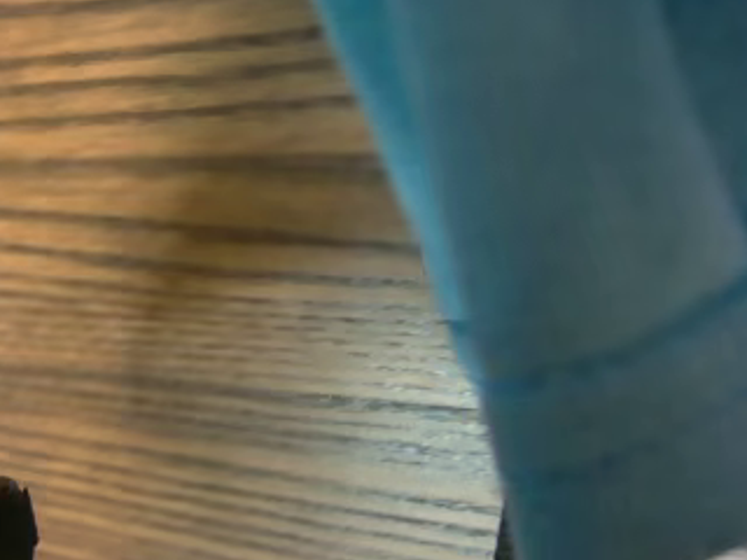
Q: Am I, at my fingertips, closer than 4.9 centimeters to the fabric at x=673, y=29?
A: Nope.
